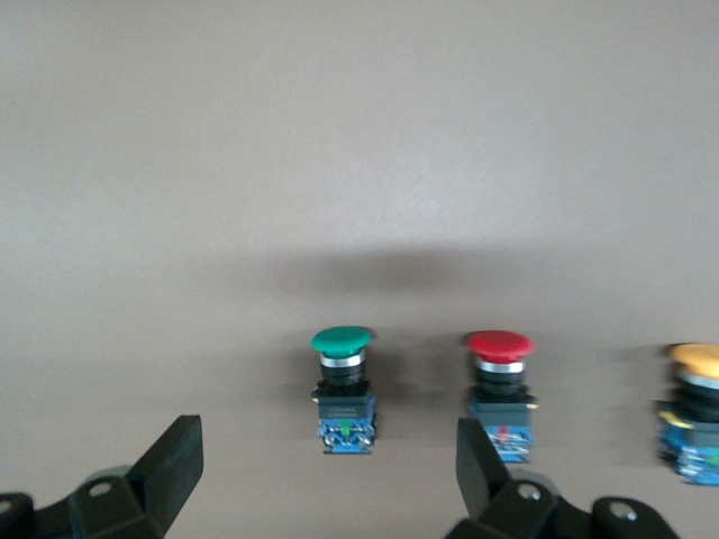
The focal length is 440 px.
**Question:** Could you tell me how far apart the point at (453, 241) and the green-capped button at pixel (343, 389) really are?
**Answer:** 120 millimetres

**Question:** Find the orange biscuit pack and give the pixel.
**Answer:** I can't see the orange biscuit pack here.

